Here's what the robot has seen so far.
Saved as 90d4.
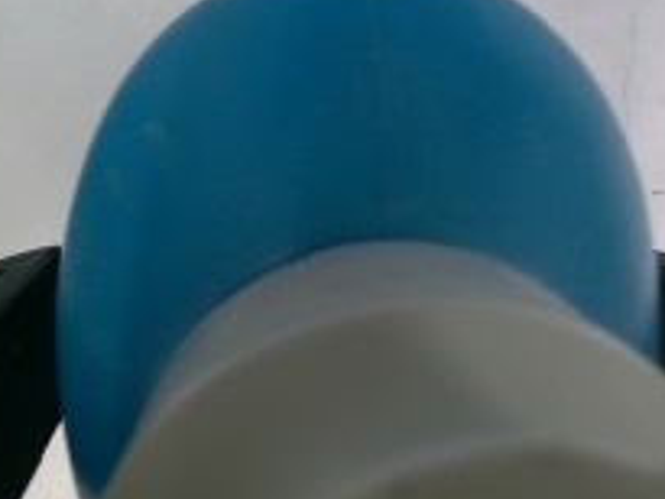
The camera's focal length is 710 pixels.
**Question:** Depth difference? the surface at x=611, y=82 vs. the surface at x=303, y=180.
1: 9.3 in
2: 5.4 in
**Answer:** 2

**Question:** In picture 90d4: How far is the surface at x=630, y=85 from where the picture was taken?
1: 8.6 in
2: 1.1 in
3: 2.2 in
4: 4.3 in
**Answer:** 1

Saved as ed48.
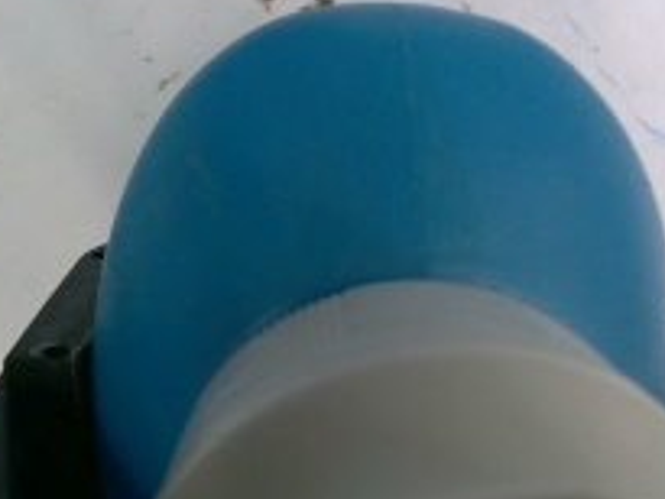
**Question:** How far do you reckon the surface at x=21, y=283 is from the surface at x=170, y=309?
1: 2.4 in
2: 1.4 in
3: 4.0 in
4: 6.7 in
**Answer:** 4

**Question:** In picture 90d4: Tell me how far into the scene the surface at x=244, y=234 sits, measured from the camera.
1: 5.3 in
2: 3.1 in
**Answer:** 2

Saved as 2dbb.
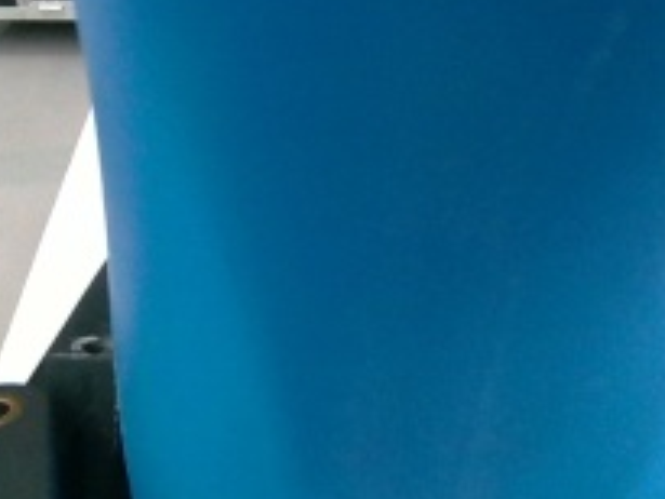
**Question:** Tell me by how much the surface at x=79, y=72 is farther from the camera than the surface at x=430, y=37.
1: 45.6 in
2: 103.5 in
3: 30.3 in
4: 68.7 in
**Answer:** 4

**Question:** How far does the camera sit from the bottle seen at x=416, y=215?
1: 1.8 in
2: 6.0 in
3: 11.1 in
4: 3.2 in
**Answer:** 1

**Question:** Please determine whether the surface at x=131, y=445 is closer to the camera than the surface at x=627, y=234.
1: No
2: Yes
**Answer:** 1

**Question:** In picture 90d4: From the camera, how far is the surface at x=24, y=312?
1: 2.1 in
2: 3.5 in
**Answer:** 2

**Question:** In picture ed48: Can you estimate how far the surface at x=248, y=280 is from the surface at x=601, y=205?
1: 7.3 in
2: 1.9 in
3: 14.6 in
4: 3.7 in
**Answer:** 2

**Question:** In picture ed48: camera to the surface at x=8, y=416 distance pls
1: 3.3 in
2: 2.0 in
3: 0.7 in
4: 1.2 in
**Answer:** 1

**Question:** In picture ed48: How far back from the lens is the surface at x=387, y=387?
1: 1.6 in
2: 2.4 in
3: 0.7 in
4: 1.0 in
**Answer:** 2

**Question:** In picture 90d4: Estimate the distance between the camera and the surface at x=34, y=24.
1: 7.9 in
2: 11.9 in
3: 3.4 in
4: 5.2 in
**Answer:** 1

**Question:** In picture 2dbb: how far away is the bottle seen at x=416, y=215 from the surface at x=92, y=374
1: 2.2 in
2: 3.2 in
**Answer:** 1

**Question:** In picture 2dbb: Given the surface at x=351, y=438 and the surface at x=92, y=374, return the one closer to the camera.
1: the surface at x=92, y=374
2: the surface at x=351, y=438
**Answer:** 2

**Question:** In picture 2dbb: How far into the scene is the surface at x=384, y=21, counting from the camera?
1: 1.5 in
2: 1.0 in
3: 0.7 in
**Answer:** 1

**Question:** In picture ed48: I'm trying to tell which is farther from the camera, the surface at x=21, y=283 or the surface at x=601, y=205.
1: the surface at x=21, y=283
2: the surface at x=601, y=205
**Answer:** 1

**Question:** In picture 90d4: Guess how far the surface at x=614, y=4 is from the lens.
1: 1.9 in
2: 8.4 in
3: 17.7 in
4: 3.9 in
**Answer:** 2

